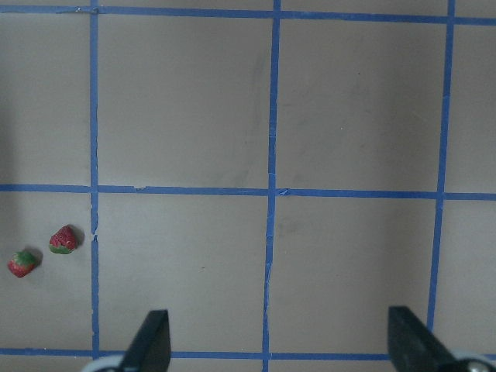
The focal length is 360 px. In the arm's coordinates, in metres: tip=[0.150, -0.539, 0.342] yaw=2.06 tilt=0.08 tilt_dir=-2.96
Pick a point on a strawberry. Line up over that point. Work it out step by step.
Strawberry: at (63, 242)
Going straight down, the gripper lands at: (254, 223)
Gap right in the picture ≈ -0.254 m
Gap up in the picture ≈ -0.015 m
Picture right, in the arm's axes = (cos(yaw), sin(yaw)) = (cos(2.06), sin(2.06)) = (-0.470, 0.883)
Picture up, in the arm's axes = (-sin(yaw), cos(yaw)) = (-0.883, -0.470)
Move = gap right · picture right + gap up · picture up = -0.254 · (-0.470, 0.883) + (-0.015) · (-0.883, -0.470) = (0.133, -0.217) m
Target = tip + move = (0.150, -0.539) + (0.133, -0.217) = (0.283, -0.756) m
Distance to move = √(0.133² + (-0.217)²) = 0.255 m
Lined up already (within 0.02 m)? 0.255 ≥ 0.02, so no
